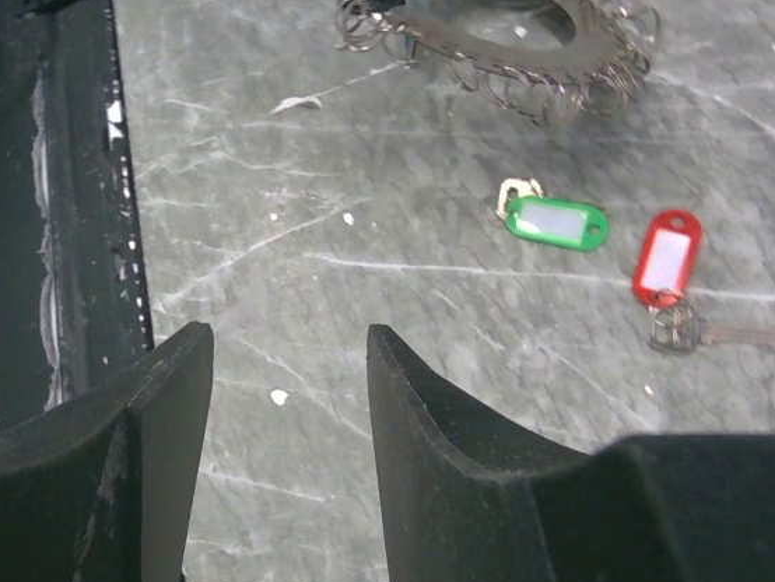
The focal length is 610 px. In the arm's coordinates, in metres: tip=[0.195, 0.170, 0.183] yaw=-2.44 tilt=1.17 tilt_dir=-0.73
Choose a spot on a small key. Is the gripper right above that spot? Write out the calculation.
Small key: at (683, 329)
Where the gripper would land: (411, 387)
Gap right in the picture ≈ 0.126 m
Gap up in the picture ≈ 0.023 m
Picture right, in the arm's axes = (cos(yaw), sin(yaw)) = (cos(-2.44), sin(-2.44)) = (-0.764, -0.645)
Picture up, in the arm's axes = (-sin(yaw), cos(yaw)) = (0.645, -0.764)
Move = gap right * picture right + gap up * picture up = 0.126 * (-0.764, -0.645) + 0.023 * (0.645, -0.764) = (-0.081, -0.099) m
New position = tip + move = (0.195, 0.170) + (-0.081, -0.099) = (0.114, 0.071) m
Distance to move = sqrt((-0.081)^2 + (-0.099)^2) = 0.128 m
Lined up (within 0.02 m)? 0.128 >= 0.02, so no
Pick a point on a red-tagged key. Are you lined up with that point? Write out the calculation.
Red-tagged key: at (674, 230)
Where the gripper would land: (411, 387)
Gap right in the picture ≈ 0.129 m
Gap up in the picture ≈ 0.070 m
Picture right, in the arm's axes = (cos(yaw), sin(yaw)) = (cos(-2.44), sin(-2.44)) = (-0.764, -0.645)
Picture up, in the arm's axes = (-sin(yaw), cos(yaw)) = (0.645, -0.764)
Move = gap right * picture right + gap up * picture up = 0.129 * (-0.764, -0.645) + 0.070 * (0.645, -0.764) = (-0.053, -0.137) m
New position = tip + move = (0.195, 0.170) + (-0.053, -0.137) = (0.142, 0.033) m
Distance to move = sqrt((-0.053)^2 + (-0.137)^2) = 0.147 m
Lined up (within 0.02 m)? 0.147 >= 0.02, so no
